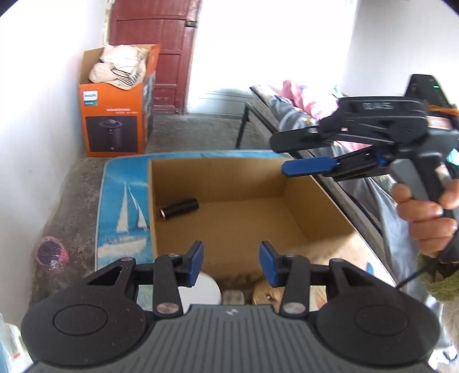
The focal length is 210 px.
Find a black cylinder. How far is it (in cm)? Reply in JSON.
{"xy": [179, 209], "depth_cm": 41.2}
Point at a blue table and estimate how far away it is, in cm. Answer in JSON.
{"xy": [123, 207], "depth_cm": 40.6}
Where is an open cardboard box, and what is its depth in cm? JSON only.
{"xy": [215, 178], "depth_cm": 42.7}
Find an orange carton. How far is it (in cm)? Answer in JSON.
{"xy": [115, 123], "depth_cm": 115.1}
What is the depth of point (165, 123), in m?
1.808
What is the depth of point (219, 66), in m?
1.796
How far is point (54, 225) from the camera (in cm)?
80.1
